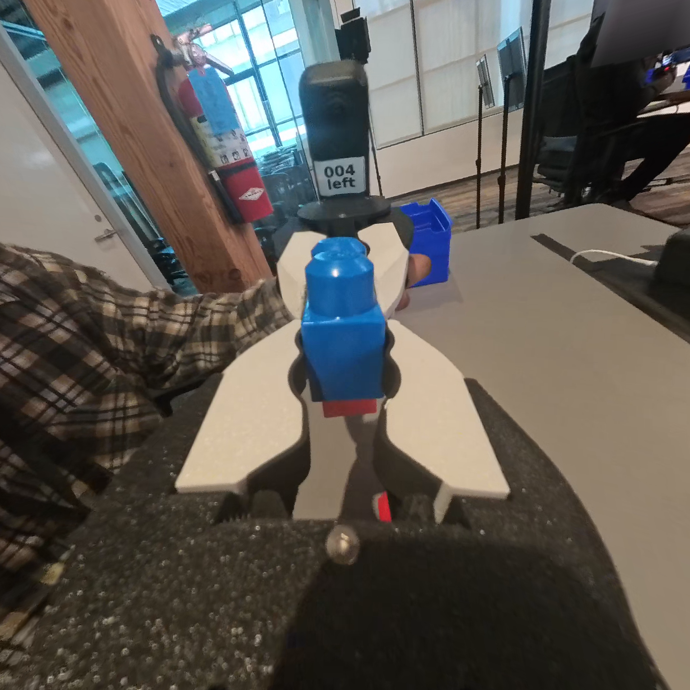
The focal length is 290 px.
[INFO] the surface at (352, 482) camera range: 10.4 inches
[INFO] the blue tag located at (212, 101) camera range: 24.5 inches
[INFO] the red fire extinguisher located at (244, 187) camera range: 28.7 inches
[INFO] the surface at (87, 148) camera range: 132.9 inches
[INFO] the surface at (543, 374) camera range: 12.0 inches
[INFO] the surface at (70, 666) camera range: 1.5 inches
